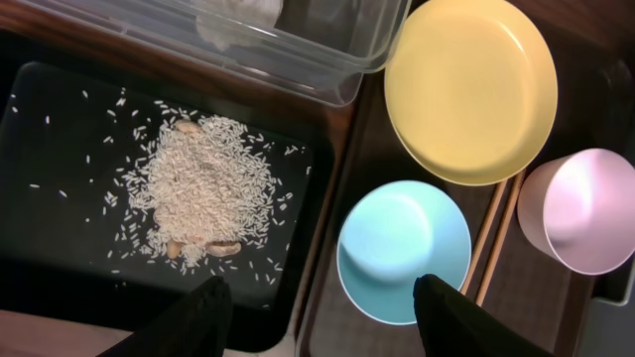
### Where does the black tray at pixel (x=61, y=288) sit laterally compared with the fingertips? Reply in plain English.
211 mm left.

### I need the approach-axis distance from the fingertips to the black tray at pixel (x=61, y=288). Reply in plain English.
Close to 123 mm.

